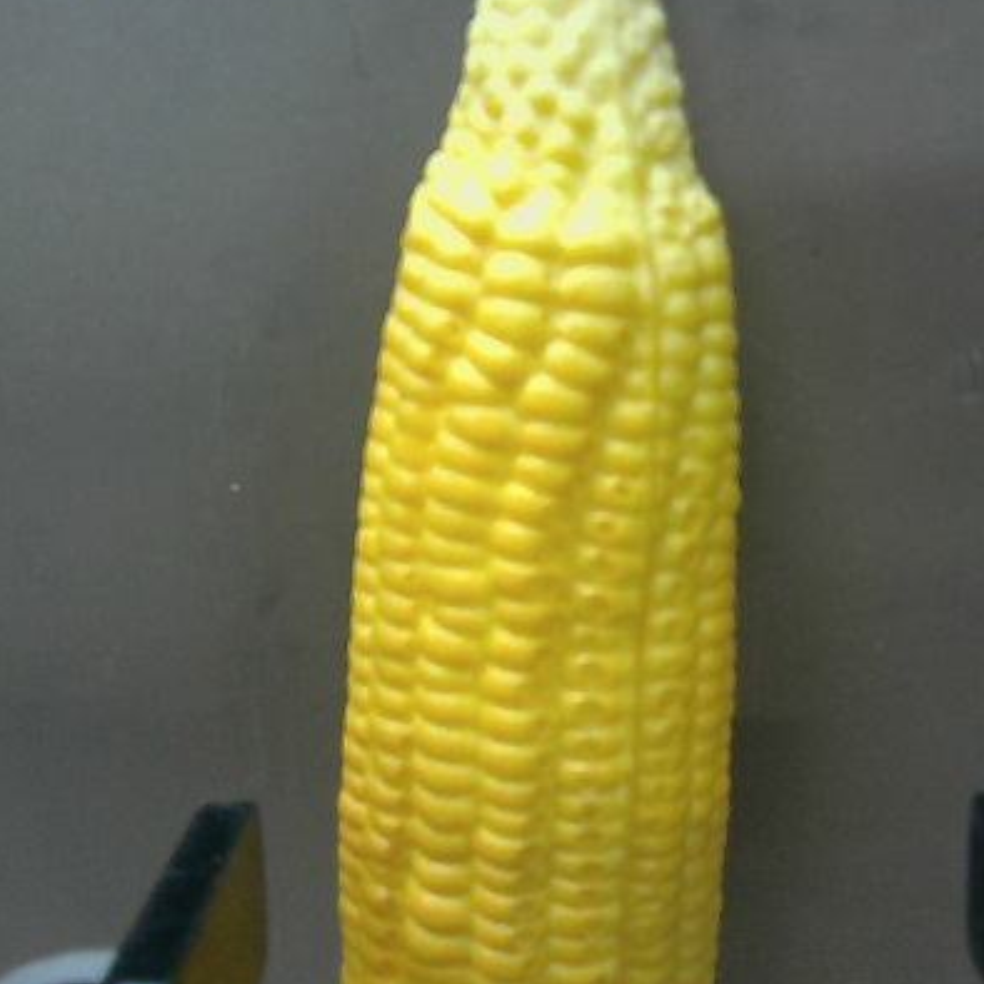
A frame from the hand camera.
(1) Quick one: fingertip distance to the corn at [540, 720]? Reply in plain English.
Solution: Estimated at 0.044 m.
